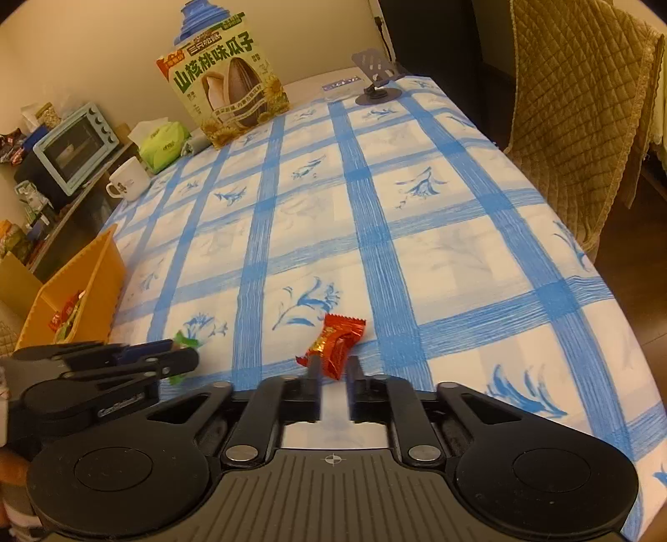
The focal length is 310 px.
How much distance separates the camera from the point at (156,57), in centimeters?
90.1
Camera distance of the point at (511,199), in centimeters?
24.8
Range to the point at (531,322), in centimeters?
17.9
